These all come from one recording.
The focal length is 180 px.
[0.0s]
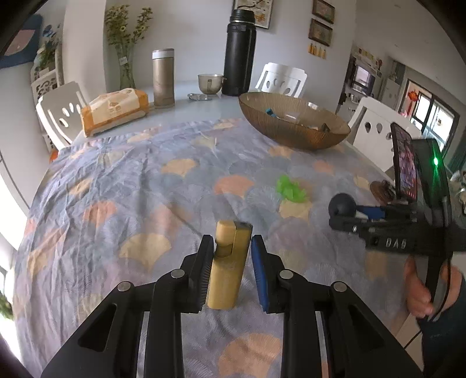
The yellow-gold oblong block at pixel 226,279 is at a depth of 11.7 centimetres.
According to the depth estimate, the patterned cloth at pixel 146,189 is 22.9 centimetres from the camera.
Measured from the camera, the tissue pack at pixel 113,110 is 35.4 centimetres away.
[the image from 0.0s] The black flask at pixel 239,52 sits 51.4 centimetres from the camera.
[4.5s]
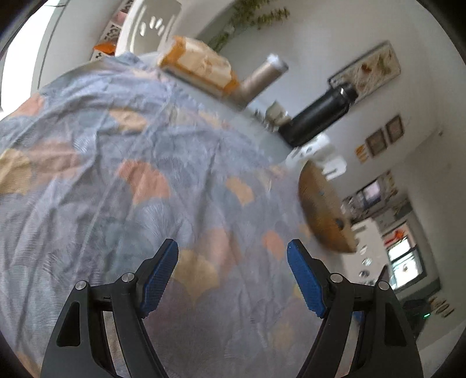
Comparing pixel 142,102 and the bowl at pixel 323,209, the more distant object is the bowl at pixel 323,209.
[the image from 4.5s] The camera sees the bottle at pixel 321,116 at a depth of 58.4 centimetres.
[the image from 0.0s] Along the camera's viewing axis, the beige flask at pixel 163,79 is 43.2 centimetres out.
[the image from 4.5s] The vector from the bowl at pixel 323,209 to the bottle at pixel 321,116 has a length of 46.4 centimetres.
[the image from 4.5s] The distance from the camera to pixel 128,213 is 12.2 centimetres.
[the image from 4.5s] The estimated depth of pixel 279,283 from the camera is 20.6 centimetres.
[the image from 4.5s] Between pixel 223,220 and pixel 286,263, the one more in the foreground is pixel 223,220.
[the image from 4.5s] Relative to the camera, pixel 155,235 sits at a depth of 13.0 centimetres.
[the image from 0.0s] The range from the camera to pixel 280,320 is 12.7 centimetres.
